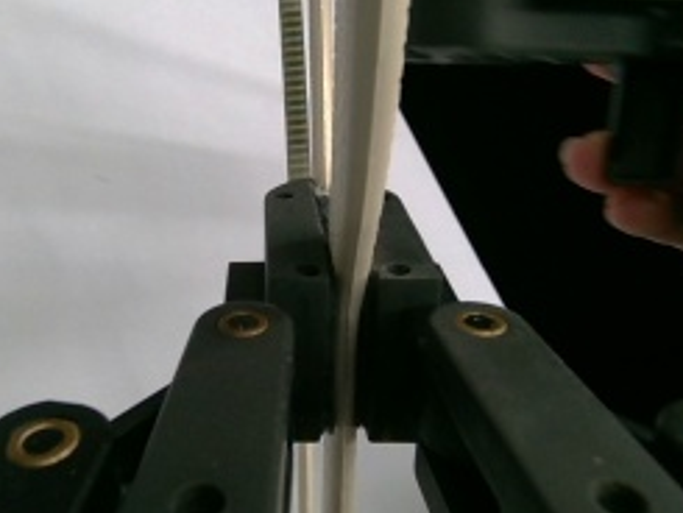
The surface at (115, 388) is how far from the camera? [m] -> Roughly 0.185m.
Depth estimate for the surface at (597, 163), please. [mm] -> It's about 182mm away.
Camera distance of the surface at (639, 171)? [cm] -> Approximately 17.4cm.
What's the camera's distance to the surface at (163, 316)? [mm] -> About 214mm.
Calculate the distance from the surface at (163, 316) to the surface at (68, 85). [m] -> Just about 0.101m.
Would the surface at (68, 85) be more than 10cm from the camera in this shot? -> Yes
